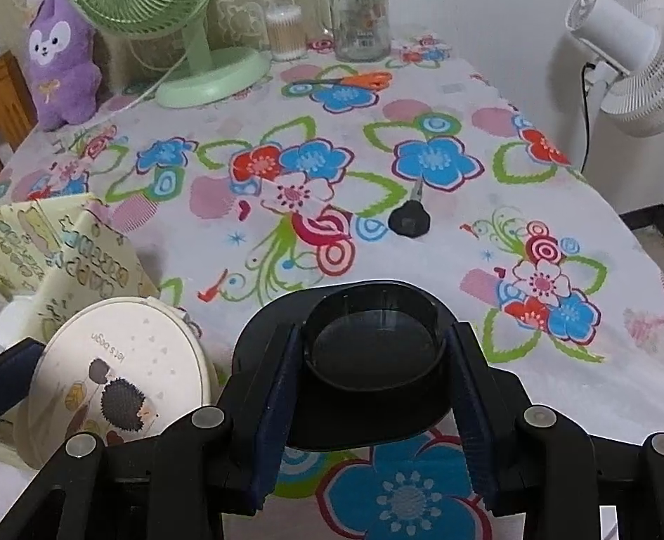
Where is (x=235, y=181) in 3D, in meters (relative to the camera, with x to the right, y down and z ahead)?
(-0.088, -0.079, 0.382)

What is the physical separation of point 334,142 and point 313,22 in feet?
1.134

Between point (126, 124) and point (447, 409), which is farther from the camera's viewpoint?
point (126, 124)

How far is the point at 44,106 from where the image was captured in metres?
0.528

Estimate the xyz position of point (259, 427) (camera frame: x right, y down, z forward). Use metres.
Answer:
(-0.014, 0.031, 0.080)

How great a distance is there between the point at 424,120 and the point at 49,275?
0.368m

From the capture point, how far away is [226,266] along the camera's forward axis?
31.5 centimetres

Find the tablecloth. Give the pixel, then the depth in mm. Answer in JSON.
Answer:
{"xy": [447, 237], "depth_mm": 304}

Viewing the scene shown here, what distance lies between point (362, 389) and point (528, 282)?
7.98 inches

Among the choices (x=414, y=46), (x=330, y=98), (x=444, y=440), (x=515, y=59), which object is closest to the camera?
(x=444, y=440)

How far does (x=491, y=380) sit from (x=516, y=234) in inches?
9.18

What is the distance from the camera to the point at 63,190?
432mm

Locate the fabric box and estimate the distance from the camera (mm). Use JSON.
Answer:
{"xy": [25, 251], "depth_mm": 264}

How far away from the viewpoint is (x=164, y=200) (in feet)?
1.249

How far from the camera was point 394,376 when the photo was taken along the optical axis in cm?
11.3

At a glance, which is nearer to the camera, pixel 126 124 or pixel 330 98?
pixel 330 98

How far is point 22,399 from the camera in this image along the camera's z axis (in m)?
0.119

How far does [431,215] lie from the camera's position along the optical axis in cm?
32.2

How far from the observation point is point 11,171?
0.494 metres
